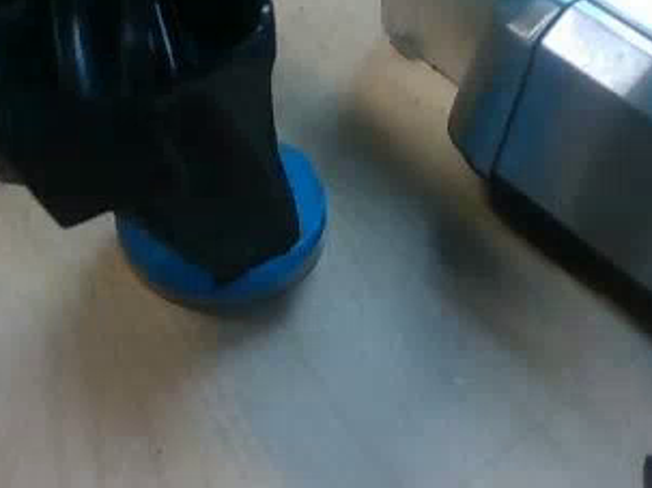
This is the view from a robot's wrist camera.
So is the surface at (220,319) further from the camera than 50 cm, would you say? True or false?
False.

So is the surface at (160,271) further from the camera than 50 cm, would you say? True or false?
False.

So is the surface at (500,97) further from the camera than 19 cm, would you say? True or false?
True.

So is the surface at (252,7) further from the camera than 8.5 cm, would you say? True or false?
True.

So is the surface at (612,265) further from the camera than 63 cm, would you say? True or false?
False.

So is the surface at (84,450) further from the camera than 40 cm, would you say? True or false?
False.

